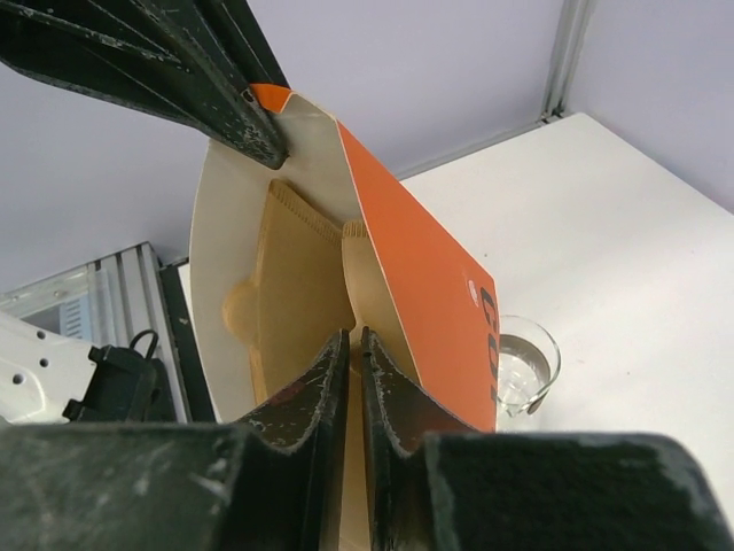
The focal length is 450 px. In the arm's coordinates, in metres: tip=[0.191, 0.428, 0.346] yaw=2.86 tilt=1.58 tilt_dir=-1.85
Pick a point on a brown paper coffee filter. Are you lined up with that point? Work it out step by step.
Brown paper coffee filter: at (291, 304)
Where the gripper would land if it went straight down: (355, 340)
Gap right in the picture: about -0.023 m
Gap up in the picture: about 0.014 m
Picture right, in the arm's axes = (cos(yaw), sin(yaw)) = (cos(2.86), sin(2.86)) = (-0.961, 0.278)
Picture up, in the arm's axes = (-sin(yaw), cos(yaw)) = (-0.278, -0.961)
Move = gap right * picture right + gap up * picture up = -0.023 * (-0.961, 0.278) + 0.014 * (-0.278, -0.961) = (0.018, -0.020) m
New position = tip + move = (0.191, 0.428) + (0.018, -0.020) = (0.209, 0.408) m
Length of the move = sqrt(0.018^2 + (-0.020)^2) = 0.027 m
Lined up (within 0.02 m)? 0.027 >= 0.02, so no
